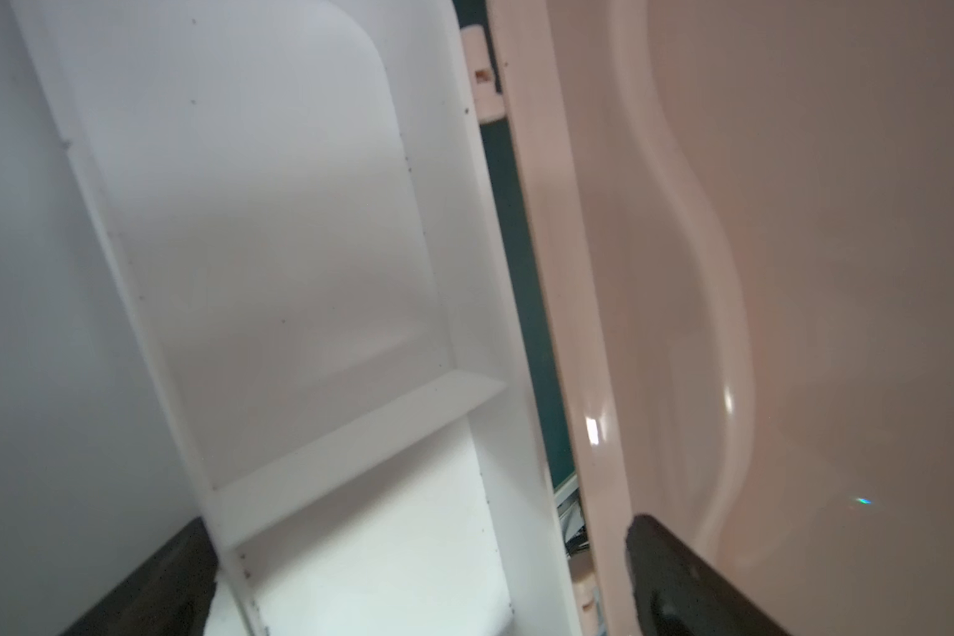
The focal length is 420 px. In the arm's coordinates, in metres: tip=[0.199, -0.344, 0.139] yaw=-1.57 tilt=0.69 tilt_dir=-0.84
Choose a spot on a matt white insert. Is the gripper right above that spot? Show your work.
Matt white insert: pixel (281, 206)
Going straight down, the gripper lands at: (376, 504)
Gap right in the picture ≈ -0.025 m
Gap up in the picture ≈ 0.074 m
Picture right, in the arm's axes = (cos(yaw), sin(yaw)) = (cos(-1.57), sin(-1.57)) = (0.001, -1.000)
Picture up, in the arm's axes = (-sin(yaw), cos(yaw)) = (1.000, 0.001)
Move = gap right · picture right + gap up · picture up = -0.025 · (0.001, -1.000) + 0.074 · (1.000, 0.001) = (0.074, 0.025) m
New position = tip + move = (0.199, -0.344) + (0.074, 0.025) = (0.273, -0.319) m
Distance to move = √(0.074² + 0.025²) = 0.078 m
Lined up (within 0.02 m)? 0.078 ≥ 0.02, so no
